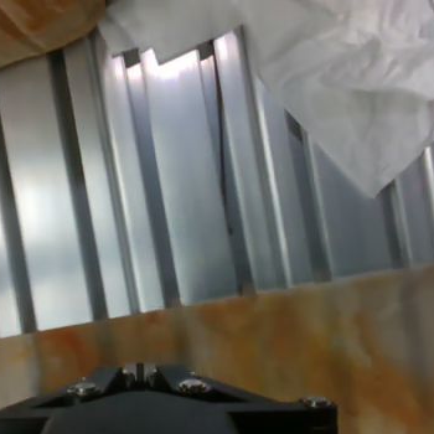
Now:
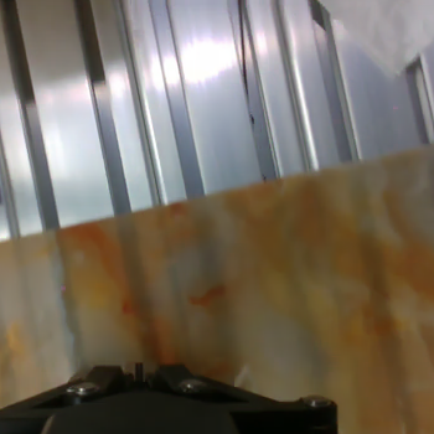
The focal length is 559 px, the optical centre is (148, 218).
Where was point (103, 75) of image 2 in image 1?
[83, 178]
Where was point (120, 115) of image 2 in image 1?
[100, 221]
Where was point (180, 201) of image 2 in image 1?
[157, 310]
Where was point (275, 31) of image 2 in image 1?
[253, 145]
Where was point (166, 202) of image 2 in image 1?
[143, 312]
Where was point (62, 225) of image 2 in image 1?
[41, 329]
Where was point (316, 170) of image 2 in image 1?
[290, 288]
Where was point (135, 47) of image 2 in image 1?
[117, 157]
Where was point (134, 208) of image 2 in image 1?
[112, 315]
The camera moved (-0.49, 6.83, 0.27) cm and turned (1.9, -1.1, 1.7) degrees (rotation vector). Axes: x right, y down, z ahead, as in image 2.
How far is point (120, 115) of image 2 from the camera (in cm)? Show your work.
Same point in image 1: (100, 221)
Lens distortion: small
With the camera's turn undone = (100, 221) rotated by (-1.9, 1.1, -1.7) degrees = (111, 241)
Parallax in y = 241 - 115 = 126 px
Pixels from centre = 241 - 218 = 23 px
Depth = (focal length * move down - pixels from centre * move ahead) / parallax = (559 * 6.83 - 23 * 0.27) / 126 = (3817.97 - 6.21) / 126 = 3811.76 / 126 = 30.3 cm
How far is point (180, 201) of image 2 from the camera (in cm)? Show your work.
Same point in image 1: (157, 310)
Lens distortion: small
With the camera's turn undone = (157, 310) rotated by (-1.9, 1.1, -1.7) degrees = (171, 329)
Parallax in y = 329 - 201 = 128 px
Pixels from centre = 329 - 218 = 111 px
Depth = (focal length * move down - pixels from centre * move ahead) / parallax = (559 * 6.83 - 111 * 0.27) / 128 = (3817.97 - 29.97) / 128 = 3788 / 128 = 29.6 cm
